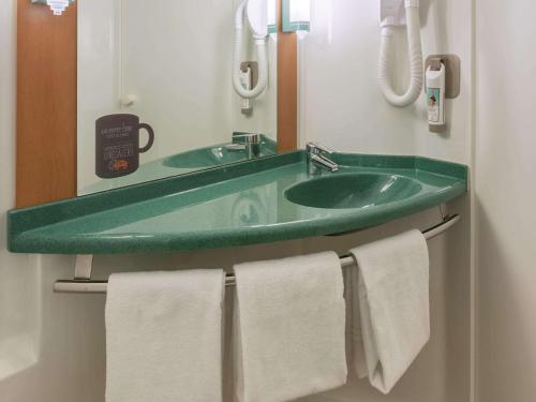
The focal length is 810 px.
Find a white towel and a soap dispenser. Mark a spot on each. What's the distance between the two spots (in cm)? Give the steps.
White towel: at (392, 306), depth ~ 184.9 cm
Soap dispenser: at (436, 95), depth ~ 226.1 cm
Gap in the image plane ~ 56.2 cm
Depth gap = 226.1 - 184.9 = 41.2 cm
Straight-line distance = sqrt(gap in the image plane**2 + depth gap**2) = sqrt(56.2**2 + 41.2**2) = 69.7 cm
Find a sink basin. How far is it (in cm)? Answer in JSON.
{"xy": [353, 191], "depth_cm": 246.5}
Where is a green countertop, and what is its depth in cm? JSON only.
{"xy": [223, 209], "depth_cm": 189.8}
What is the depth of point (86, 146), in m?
1.805
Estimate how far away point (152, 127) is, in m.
2.018
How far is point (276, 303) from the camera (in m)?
1.659
